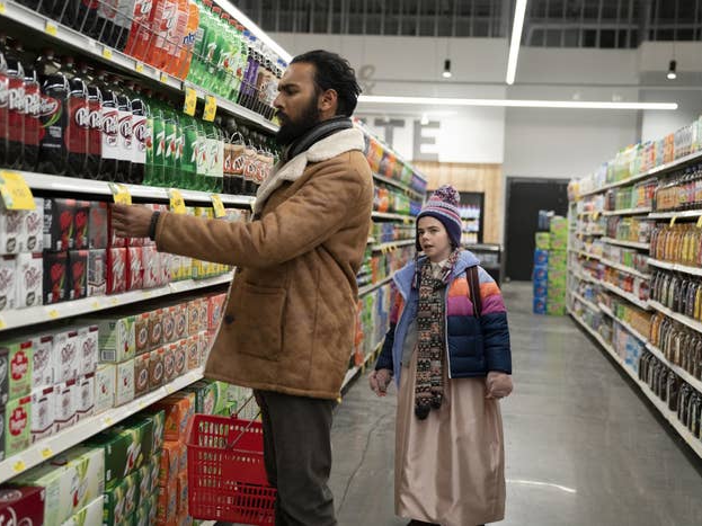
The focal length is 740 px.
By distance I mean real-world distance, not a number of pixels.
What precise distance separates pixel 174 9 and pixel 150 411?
1555mm

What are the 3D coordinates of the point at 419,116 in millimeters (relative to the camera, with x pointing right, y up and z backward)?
(1576, 3357, -17004)

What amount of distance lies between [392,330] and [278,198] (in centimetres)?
154

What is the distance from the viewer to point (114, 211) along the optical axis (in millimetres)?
2030

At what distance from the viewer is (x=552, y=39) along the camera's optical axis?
1810 centimetres

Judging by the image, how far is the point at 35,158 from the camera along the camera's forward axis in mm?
2078

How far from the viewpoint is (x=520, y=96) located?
18517 millimetres

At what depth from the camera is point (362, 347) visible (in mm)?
6980

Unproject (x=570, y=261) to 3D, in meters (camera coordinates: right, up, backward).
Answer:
(4.08, 0.02, -13.71)

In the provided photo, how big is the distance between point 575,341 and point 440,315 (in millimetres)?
7381

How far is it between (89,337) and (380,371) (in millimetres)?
1555

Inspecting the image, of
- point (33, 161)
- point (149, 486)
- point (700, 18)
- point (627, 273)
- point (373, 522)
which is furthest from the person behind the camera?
point (700, 18)

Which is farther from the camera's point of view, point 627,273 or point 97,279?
point 627,273

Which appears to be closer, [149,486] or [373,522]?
[149,486]

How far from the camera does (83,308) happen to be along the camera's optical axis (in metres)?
2.29

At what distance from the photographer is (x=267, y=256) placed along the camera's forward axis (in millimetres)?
2036

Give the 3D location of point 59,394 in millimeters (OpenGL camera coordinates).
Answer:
(-872, -394, -2238)

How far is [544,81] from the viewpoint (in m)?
17.9

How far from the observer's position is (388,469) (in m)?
4.61

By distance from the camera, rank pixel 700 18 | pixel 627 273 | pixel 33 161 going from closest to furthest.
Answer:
pixel 33 161 → pixel 627 273 → pixel 700 18

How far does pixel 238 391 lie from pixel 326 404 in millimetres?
1677

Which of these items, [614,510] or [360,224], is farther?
[614,510]

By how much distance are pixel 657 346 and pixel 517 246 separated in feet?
43.6
